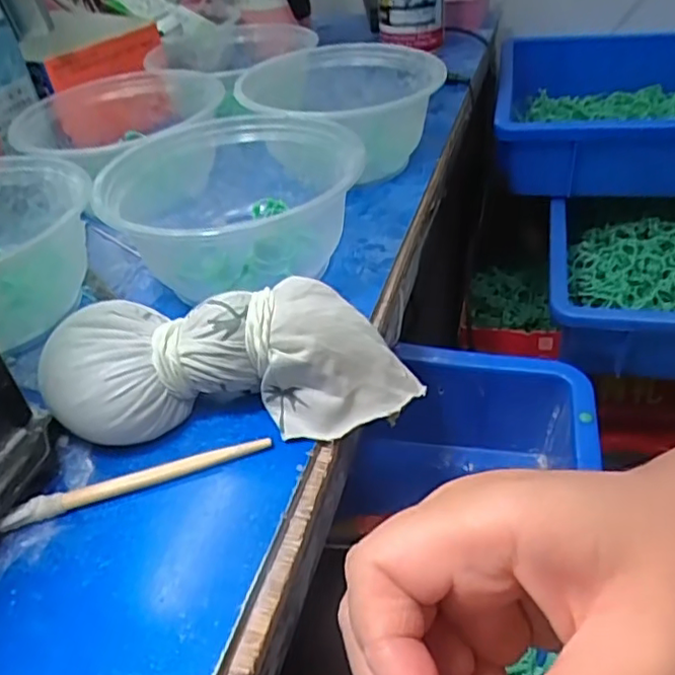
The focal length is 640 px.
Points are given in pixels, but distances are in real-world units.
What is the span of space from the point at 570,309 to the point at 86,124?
38.3 cm

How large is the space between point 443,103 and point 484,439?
0.918 feet

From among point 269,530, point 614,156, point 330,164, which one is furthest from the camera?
point 614,156

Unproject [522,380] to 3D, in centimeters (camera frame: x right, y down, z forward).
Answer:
(11.0, 2.6, 37.7)

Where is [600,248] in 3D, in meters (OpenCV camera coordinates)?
(0.253, -0.085, 0.613)

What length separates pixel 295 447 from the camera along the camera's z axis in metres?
0.253

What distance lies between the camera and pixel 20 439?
0.821ft

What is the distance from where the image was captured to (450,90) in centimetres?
54.9

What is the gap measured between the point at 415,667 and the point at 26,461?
0.168 metres

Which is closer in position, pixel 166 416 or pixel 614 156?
pixel 166 416

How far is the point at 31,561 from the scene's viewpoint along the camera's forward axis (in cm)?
22.3

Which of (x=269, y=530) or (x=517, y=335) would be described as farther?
(x=517, y=335)

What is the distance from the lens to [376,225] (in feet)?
1.243

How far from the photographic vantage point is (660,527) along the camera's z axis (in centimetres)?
15.0

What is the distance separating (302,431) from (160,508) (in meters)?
0.061

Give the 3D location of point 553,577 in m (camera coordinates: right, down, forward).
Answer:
(0.051, 0.056, 0.149)

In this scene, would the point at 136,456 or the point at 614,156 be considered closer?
the point at 136,456

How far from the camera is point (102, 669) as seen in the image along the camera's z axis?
192 millimetres

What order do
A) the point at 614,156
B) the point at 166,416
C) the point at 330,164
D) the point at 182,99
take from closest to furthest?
the point at 166,416, the point at 330,164, the point at 182,99, the point at 614,156

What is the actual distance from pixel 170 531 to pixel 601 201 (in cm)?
53.0

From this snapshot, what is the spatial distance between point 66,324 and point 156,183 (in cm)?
15.0

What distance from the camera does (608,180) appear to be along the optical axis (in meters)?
0.580

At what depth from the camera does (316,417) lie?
0.256 m
